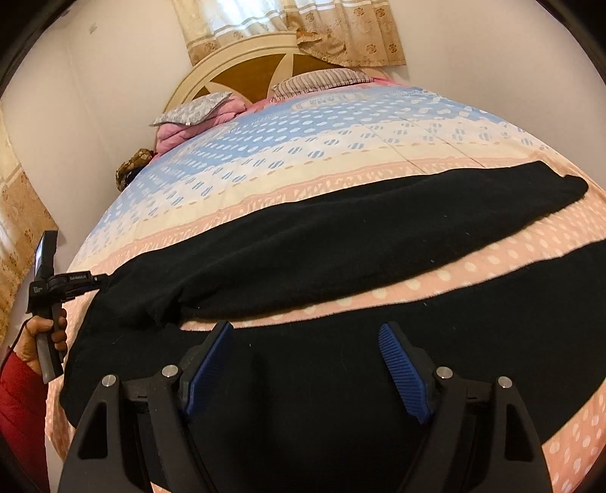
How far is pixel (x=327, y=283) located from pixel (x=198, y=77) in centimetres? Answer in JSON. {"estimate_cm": 185.4}
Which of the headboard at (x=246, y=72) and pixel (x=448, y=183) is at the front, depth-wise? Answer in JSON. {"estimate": "pixel (x=448, y=183)"}
